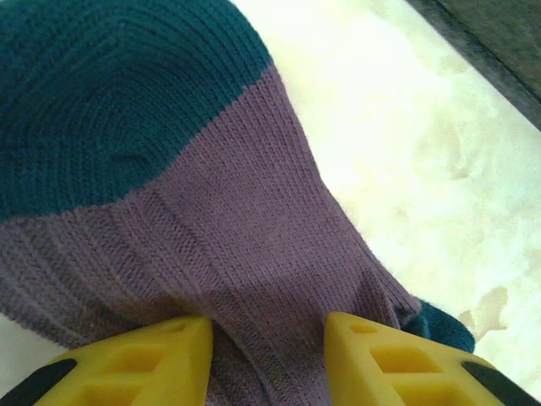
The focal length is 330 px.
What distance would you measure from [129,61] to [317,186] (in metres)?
0.057

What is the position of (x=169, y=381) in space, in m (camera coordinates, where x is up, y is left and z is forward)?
(-0.031, 0.017, 0.058)

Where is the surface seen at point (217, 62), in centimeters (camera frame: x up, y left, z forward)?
(3.4, 1.1, 7.8)

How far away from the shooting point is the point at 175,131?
79 mm

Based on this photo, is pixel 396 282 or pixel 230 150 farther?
pixel 396 282

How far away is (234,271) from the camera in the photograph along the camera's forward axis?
0.287 feet

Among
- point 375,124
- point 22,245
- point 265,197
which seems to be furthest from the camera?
point 375,124

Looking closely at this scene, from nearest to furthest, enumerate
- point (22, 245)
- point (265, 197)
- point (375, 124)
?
point (22, 245) < point (265, 197) < point (375, 124)

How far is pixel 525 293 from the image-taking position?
179 mm

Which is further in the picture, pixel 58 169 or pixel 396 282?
pixel 396 282

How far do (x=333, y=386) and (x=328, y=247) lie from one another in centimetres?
3.7

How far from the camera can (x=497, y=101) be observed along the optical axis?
0.472 feet

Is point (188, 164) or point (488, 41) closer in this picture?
point (188, 164)

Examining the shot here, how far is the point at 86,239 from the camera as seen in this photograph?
0.240 feet

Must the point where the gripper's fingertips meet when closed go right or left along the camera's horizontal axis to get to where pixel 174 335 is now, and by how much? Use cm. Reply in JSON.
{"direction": "left", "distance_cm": 2.1}

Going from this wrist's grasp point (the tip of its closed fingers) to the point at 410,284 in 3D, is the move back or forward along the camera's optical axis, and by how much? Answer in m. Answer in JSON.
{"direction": "forward", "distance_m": 0.041}

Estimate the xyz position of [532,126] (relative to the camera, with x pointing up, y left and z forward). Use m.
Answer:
(0.038, -0.130, 0.159)

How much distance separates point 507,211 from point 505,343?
7.5 cm

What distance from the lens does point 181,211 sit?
82mm

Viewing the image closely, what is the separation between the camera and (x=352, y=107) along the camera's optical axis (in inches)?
4.29

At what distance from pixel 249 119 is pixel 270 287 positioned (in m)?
0.045

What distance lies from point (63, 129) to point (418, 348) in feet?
0.285

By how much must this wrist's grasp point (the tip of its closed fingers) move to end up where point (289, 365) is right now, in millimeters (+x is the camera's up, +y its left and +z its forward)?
(-14, -7, 5)

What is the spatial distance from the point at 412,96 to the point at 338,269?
7.0cm

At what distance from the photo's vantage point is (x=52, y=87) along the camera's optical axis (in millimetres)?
64

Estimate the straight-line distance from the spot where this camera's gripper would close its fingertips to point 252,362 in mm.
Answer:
12

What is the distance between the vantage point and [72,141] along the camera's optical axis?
0.070 m
